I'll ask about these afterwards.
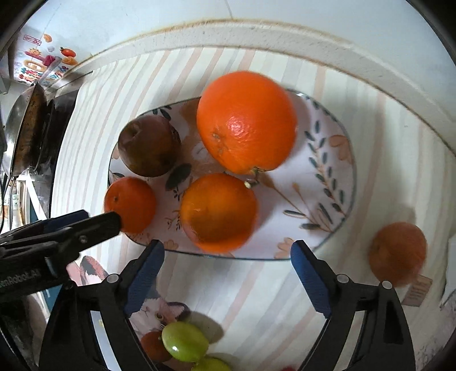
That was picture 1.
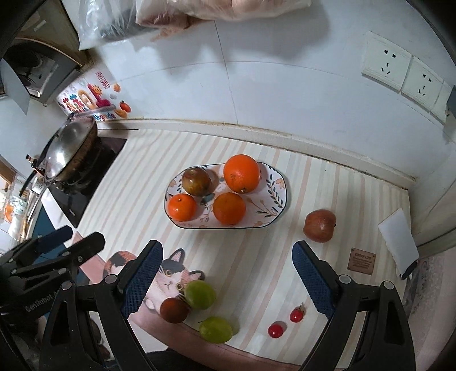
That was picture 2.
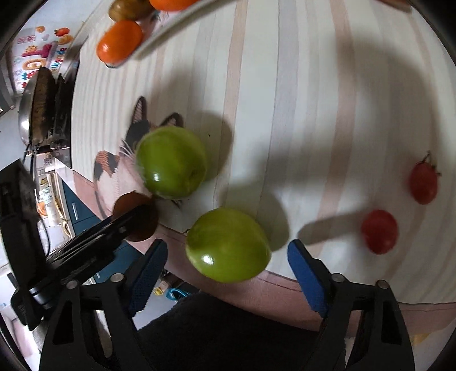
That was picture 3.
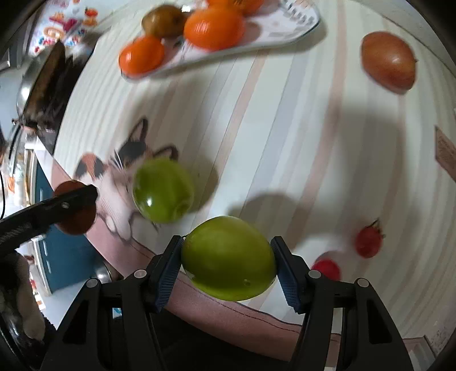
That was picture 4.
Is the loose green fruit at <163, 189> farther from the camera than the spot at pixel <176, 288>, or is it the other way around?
spot at pixel <176, 288>
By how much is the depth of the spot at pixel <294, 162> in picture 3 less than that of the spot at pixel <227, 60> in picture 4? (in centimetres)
4.1
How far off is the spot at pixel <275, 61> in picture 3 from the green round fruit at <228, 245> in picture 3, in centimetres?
13.1
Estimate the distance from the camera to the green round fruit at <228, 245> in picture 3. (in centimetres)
10.4
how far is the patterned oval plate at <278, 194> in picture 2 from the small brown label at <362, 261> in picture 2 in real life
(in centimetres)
25.0
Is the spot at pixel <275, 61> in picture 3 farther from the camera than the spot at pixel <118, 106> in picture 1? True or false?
False.
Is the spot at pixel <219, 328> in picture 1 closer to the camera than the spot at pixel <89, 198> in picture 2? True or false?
True.
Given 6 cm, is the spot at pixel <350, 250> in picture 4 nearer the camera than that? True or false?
False.
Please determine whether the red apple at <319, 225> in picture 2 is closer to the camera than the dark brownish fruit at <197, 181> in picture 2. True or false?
True.
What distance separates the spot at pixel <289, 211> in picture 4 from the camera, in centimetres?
14.2
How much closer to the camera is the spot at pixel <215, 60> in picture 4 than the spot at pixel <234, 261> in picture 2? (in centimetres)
17.8
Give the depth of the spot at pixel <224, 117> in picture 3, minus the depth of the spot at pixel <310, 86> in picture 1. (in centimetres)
-2.8
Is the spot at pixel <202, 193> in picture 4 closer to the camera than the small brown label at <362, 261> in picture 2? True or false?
True.
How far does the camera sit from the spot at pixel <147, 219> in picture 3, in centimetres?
15.9
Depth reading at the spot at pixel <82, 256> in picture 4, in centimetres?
114.2
